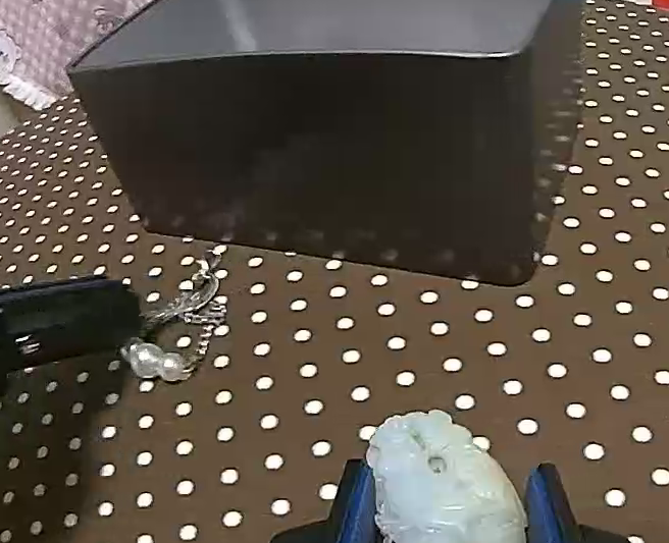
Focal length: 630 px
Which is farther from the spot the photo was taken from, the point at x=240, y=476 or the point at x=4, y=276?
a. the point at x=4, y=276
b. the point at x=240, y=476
a.
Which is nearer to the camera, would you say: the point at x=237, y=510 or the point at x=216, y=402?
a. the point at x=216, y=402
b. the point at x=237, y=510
b.
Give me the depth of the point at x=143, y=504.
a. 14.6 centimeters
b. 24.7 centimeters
a.
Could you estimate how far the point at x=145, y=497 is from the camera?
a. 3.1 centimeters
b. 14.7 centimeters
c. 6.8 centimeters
b.
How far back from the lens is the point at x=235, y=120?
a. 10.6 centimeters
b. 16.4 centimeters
b.
